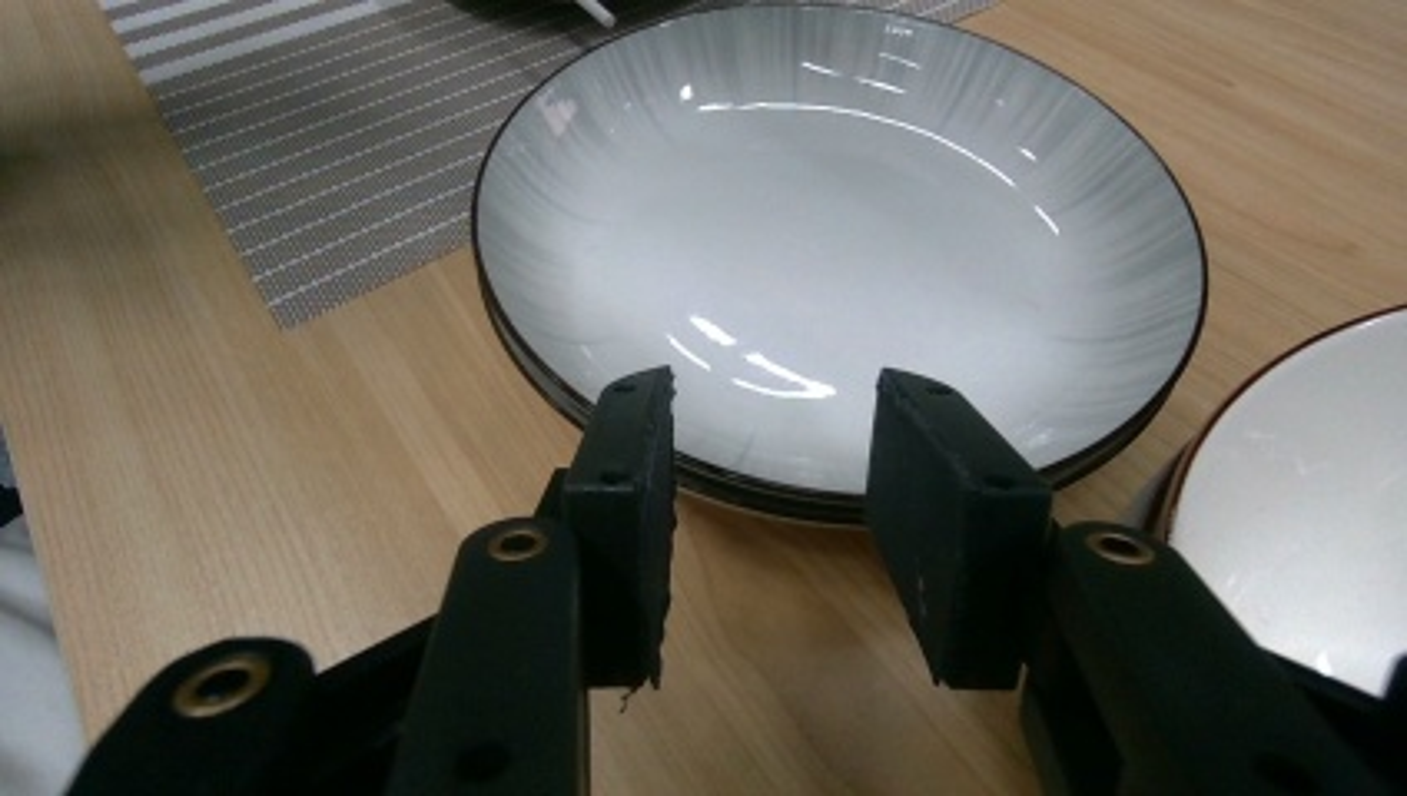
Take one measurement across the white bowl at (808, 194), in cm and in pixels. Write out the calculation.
Physical span: about 16.8 cm
Opposite edges: (479, 262), (1202, 262)
Span in the image = 1202 - 479 = 723 px
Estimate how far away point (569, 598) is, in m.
0.063
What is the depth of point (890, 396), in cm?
9.5
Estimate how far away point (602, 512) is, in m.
0.074
